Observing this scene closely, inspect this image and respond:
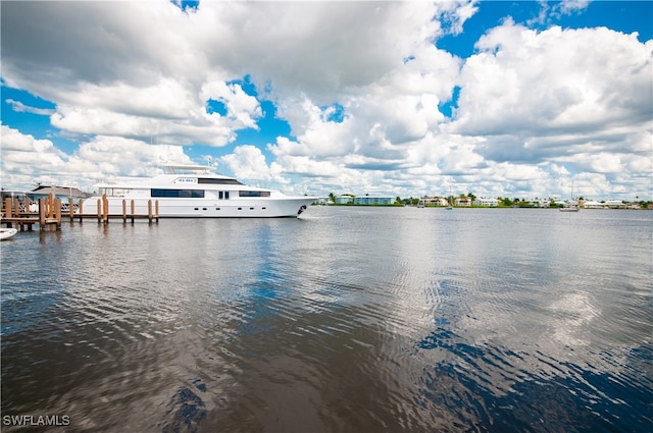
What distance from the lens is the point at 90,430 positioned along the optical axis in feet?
14.6

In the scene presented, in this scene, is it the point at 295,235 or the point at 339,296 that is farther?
the point at 295,235

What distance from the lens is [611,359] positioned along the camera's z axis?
6.74 meters

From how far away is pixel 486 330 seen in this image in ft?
26.6

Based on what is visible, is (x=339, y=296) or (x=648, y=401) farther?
(x=339, y=296)

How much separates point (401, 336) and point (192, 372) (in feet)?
14.4

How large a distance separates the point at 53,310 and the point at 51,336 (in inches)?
82.8

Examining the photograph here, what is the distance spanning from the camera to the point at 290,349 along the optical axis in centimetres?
689

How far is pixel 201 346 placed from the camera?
692 centimetres

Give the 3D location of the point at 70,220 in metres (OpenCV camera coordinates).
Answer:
(-29.57, 0.47, 39.44)

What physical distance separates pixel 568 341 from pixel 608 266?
13047 millimetres

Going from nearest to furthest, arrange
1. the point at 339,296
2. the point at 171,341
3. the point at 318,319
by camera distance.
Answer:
the point at 171,341, the point at 318,319, the point at 339,296

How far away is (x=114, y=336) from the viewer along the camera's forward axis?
7.31 metres

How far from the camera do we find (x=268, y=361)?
6.40 m

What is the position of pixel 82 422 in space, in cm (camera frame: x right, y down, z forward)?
(-328, 277, 458)

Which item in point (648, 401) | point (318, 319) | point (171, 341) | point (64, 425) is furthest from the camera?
point (318, 319)

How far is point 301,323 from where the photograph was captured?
8352 mm

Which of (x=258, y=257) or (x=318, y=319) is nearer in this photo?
(x=318, y=319)

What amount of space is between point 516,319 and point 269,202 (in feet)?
149

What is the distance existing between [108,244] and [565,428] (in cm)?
2485

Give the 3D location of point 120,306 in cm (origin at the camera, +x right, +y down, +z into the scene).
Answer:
(-566, 247, 938)

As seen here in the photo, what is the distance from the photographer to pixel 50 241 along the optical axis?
22594 mm

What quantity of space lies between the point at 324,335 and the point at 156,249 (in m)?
16.2
